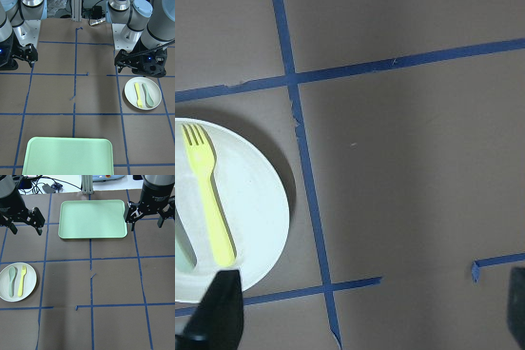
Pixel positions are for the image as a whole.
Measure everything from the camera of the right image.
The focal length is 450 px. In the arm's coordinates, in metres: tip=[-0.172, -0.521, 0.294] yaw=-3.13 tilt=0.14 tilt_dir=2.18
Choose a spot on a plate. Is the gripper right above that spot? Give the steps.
Plate: pixel (260, 217)
Spot straight below the gripper: (337, 117)
Gap right in the picture ~ -0.082 m
Gap up in the picture ~ -0.102 m
Picture right, in the arm's axes = (cos(yaw), sin(yaw)) = (cos(-3.13), sin(-3.13)) = (-1.000, -0.012)
Picture up, in the arm's axes = (-sin(yaw), cos(yaw)) = (0.012, -1.000)
Move = gap right * picture right + gap up * picture up = -0.082 * (-1.000, -0.012) + (-0.102) * (0.012, -1.000) = (0.081, 0.103) m
Goal = tip + move = (-0.172, -0.521) + (0.081, 0.103) = (-0.091, -0.418) m
Length of the move = sqrt(0.081**2 + 0.103**2) = 0.131 m
Lined up (within 0.02 m)? 0.131 >= 0.02, so no
